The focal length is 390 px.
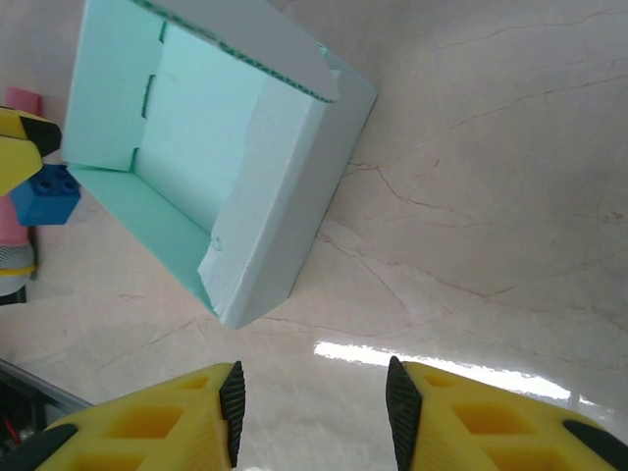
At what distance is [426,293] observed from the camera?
14.3 cm

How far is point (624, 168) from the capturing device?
108mm

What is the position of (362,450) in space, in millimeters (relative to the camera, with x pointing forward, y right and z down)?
(162, 23, 91)

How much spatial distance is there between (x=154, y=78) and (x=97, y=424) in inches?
8.60

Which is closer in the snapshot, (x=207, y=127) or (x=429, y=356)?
(x=429, y=356)

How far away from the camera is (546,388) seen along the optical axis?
0.399 feet

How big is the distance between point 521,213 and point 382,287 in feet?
0.185

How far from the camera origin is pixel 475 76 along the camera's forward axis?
12.8cm

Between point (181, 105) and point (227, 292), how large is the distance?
0.420ft

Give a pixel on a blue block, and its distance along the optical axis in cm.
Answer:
[44, 193], 27.6 cm

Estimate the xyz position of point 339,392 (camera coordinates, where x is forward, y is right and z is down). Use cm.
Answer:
(16.8, 1.3, 6.8)

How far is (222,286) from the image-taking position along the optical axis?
5.81 inches

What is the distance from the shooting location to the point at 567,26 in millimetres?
113

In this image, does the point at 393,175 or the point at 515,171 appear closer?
the point at 515,171

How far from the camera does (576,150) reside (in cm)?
11.4

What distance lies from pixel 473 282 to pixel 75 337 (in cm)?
31.7

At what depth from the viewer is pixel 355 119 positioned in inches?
5.71

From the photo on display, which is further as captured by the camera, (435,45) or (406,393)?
(435,45)
